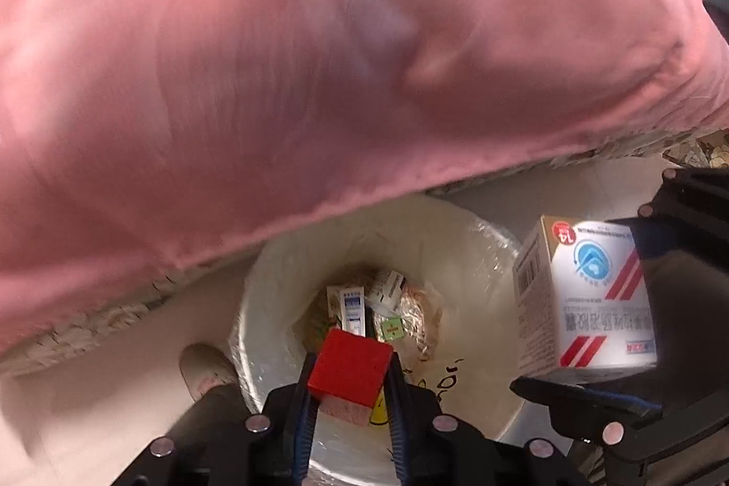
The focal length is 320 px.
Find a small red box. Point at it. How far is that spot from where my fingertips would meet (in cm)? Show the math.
Where the fingertips would meet: at (354, 368), depth ≈ 13.1 cm
Small red box: at (349, 368), depth ≈ 8.8 cm
Forward = object depth - fingertip depth = 8.8 - 13.1 = -4.3 cm
Right of the fingertips ≈ -0.1 cm
Down from the fingertips ≈ -1.1 cm
Distance = sqrt(forward^2 + right^2 + down^2) = sqrt((-4.3)^2 + (-0.1)^2 + (-1.1)^2) = 4.4 cm
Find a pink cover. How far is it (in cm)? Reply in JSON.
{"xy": [144, 107], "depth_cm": 5.2}
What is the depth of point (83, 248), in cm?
7.8
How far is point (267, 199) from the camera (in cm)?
10.7
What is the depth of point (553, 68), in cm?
8.2
